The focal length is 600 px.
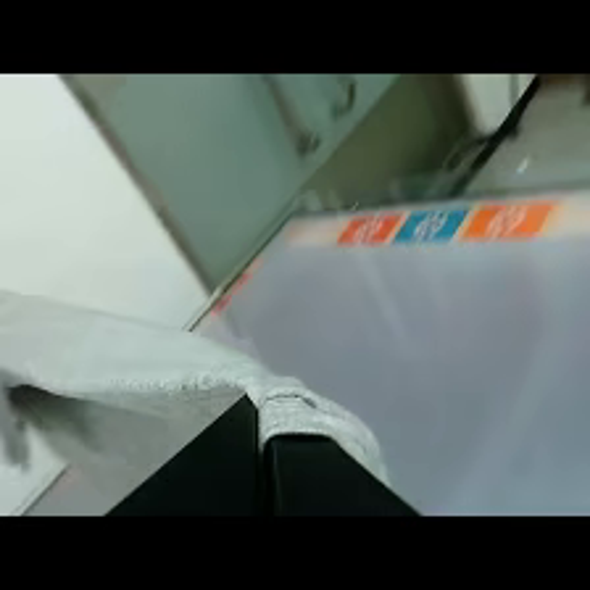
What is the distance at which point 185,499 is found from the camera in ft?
0.419
